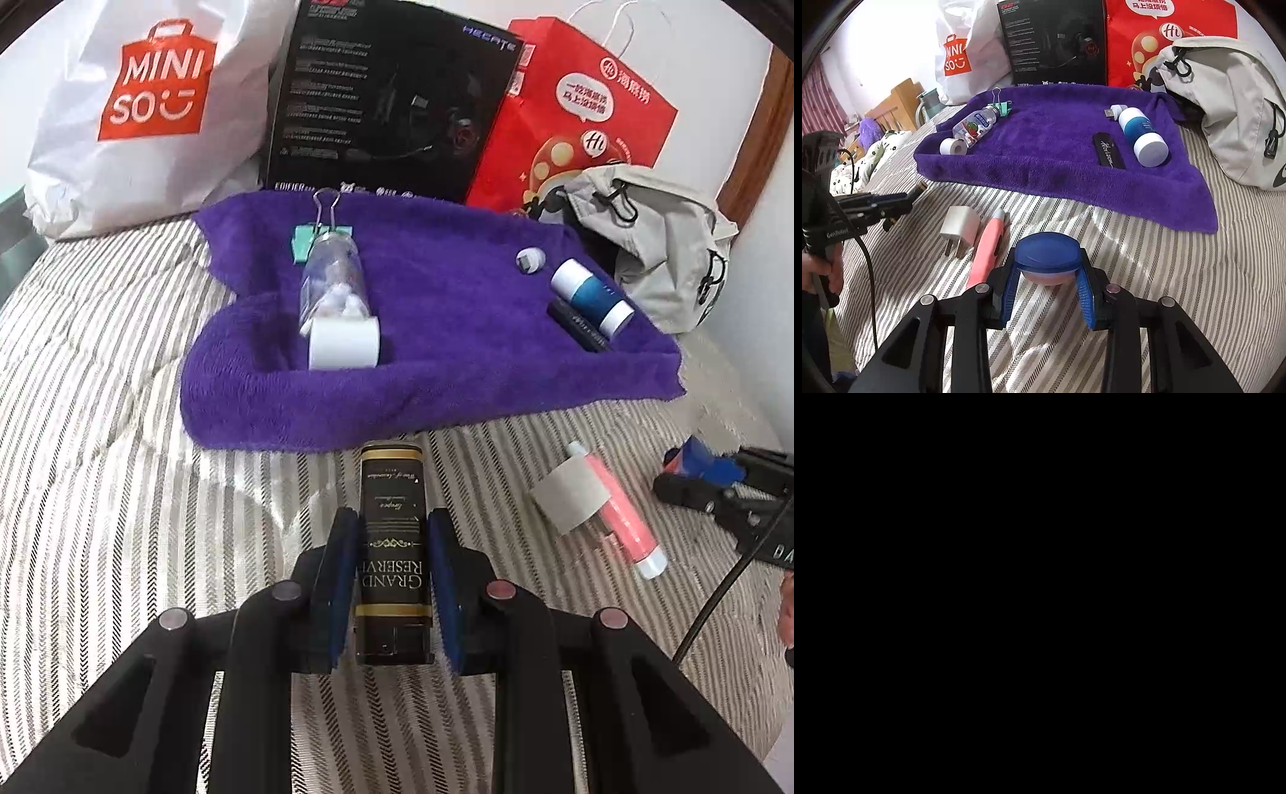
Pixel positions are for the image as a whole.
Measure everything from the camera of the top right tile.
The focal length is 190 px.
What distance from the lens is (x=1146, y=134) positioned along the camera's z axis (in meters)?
0.153

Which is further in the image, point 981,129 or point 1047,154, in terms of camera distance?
point 981,129

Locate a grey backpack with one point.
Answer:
(1225,99)

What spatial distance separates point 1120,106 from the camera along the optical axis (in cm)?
21.5

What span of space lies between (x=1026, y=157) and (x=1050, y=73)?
0.269 meters

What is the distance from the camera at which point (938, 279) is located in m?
0.136

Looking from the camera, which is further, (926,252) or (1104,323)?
(926,252)

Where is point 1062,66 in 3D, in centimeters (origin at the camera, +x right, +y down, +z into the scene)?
(2.8, -26.4, 28.1)

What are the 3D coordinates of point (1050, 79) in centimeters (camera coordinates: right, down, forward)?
(0.6, -25.6, 31.5)

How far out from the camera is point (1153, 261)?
4.76 inches

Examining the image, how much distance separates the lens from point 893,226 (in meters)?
0.183

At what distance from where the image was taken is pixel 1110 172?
0.432ft

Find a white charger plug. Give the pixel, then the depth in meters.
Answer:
(960, 225), 0.138 meters

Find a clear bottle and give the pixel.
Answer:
(974, 126)

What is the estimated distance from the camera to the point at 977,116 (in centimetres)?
23.3

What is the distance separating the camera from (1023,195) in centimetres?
17.7

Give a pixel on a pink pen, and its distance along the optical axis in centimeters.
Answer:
(986, 245), 13.9 centimeters

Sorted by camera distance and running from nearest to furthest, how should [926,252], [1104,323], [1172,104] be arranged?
[1104,323] < [926,252] < [1172,104]

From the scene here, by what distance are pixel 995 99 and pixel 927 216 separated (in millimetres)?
253

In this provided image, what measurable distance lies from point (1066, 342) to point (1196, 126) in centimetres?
35.3

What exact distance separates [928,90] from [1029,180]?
54.5cm

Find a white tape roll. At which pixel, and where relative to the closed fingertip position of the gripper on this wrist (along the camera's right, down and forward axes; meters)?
(952,147), offset (-0.123, -0.112, 0.080)

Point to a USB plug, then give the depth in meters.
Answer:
[1114,110], 0.219 meters
